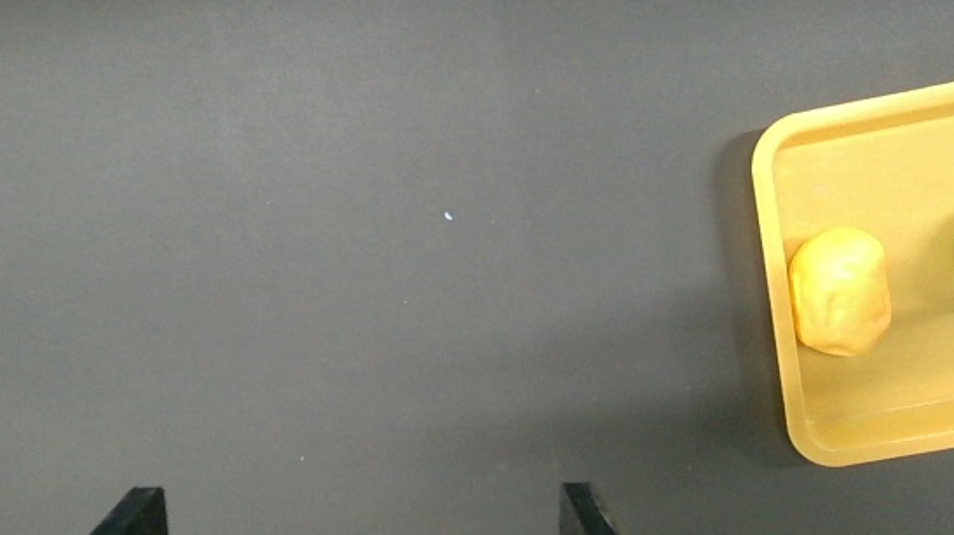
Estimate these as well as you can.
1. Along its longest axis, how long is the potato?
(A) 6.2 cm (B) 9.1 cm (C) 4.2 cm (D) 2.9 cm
(B)
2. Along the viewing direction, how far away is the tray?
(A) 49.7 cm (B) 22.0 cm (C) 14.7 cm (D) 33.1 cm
(A)
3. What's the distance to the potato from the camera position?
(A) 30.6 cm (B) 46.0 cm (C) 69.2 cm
(B)
